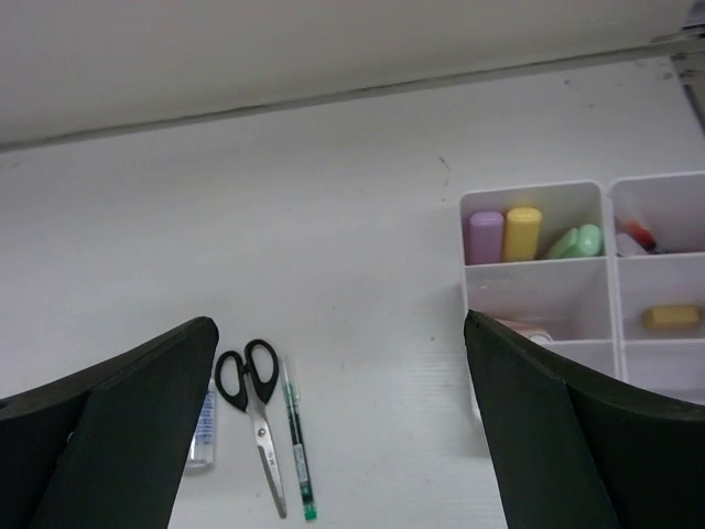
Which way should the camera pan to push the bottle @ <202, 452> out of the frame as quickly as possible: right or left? Right.
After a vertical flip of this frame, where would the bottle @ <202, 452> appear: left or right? Left.
